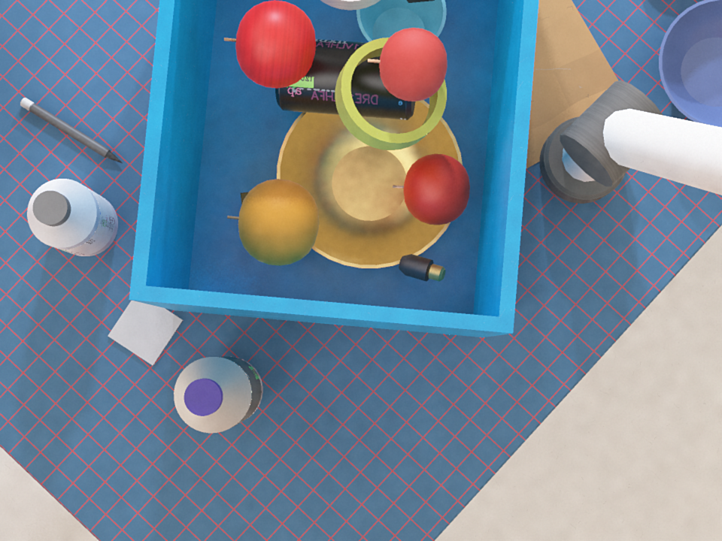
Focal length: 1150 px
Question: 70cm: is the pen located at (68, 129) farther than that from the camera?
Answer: yes

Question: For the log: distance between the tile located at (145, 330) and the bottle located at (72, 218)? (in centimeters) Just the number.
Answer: 15.2

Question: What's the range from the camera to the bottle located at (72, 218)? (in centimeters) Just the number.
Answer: 101.1

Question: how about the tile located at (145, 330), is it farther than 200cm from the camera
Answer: no

